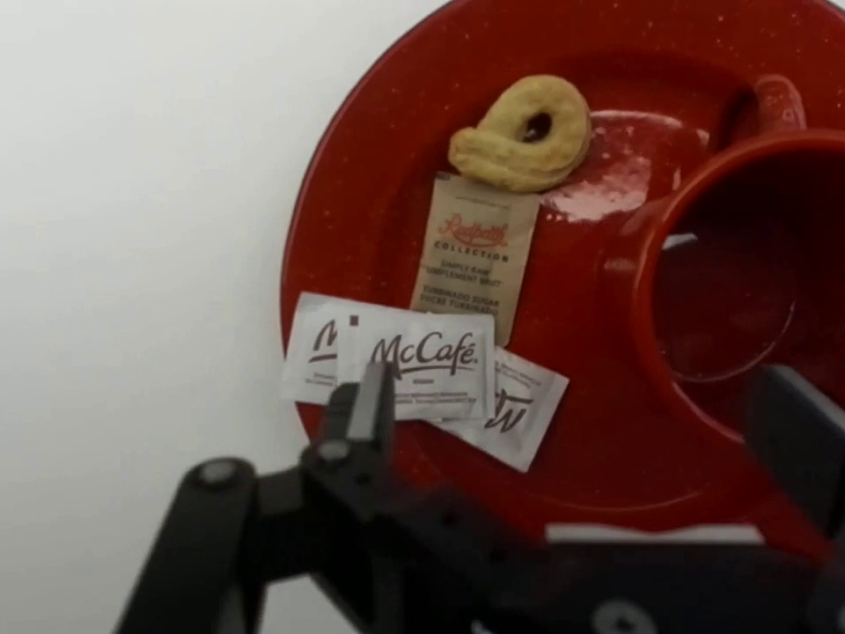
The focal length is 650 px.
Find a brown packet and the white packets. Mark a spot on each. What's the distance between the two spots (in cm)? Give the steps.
Brown packet: pixel (479, 255), depth ≈ 26.1 cm
White packets: pixel (431, 365), depth ≈ 25.7 cm
Offset in the image plane ≈ 4.8 cm
Depth offset = 26.1 - 25.7 = 0.4 cm
Straight-line distance = √(offset in the image plane² + depth offset²) = √(4.8² + 0.4²) = 4.8 cm
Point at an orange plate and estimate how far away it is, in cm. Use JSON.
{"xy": [356, 203], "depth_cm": 25.1}
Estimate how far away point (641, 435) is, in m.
0.268
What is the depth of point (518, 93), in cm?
24.4
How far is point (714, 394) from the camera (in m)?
0.259
